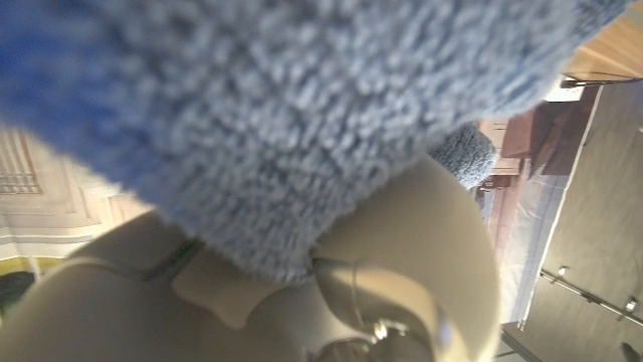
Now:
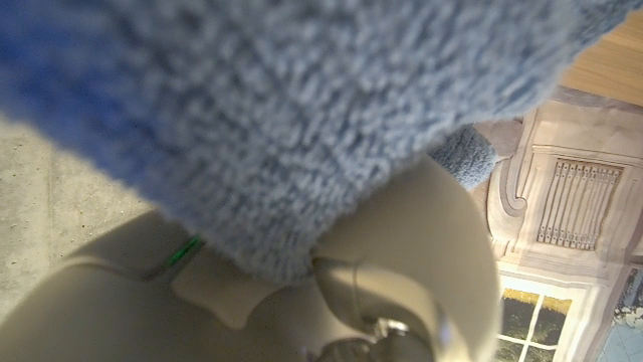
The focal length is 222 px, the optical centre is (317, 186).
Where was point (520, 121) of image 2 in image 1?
hidden
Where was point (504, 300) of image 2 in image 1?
hidden
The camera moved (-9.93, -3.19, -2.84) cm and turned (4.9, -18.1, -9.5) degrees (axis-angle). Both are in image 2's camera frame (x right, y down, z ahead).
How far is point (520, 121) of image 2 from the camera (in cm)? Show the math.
Same point in image 1: hidden, so can't triangulate
Estimated depth: about 48.9 cm
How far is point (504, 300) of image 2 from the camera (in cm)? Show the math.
Same point in image 1: hidden, so can't triangulate
Estimated depth: about 55.6 cm
